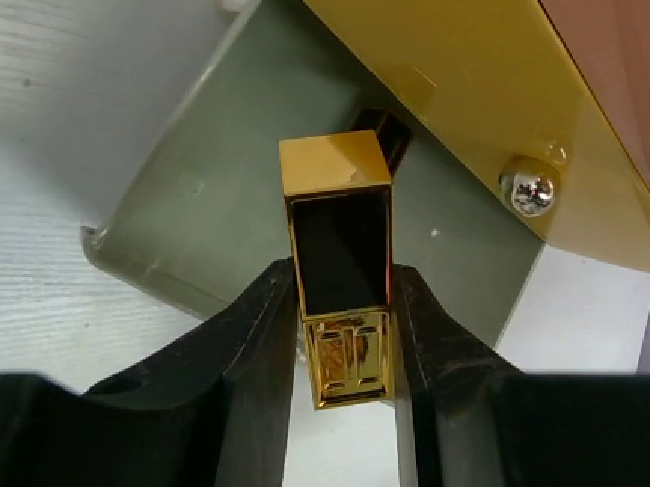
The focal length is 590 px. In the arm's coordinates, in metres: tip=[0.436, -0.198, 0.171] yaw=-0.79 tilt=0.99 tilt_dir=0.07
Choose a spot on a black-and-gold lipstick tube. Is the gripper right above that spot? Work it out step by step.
Black-and-gold lipstick tube: at (338, 258)
Spot straight below the gripper: (345, 277)
Offset right in the picture ≈ -0.011 m
Offset up in the picture ≈ 0.009 m
Picture right, in the arm's axes = (cos(yaw), sin(yaw)) = (cos(-0.79), sin(-0.79)) = (0.704, -0.710)
Picture up, in the arm's axes = (-sin(yaw), cos(yaw)) = (0.710, 0.704)
Move = offset right × picture right + offset up × picture up = -0.011 × (0.704, -0.710) + 0.009 × (0.710, 0.704) = (-0.001, 0.014) m
Target = tip + move = (0.436, -0.198) + (-0.001, 0.014) = (0.435, -0.184) m
Distance to move = √((-0.001)² + 0.014²) = 0.014 m
Lined up (within 0.02 m)? 0.014 < 0.02, so yes
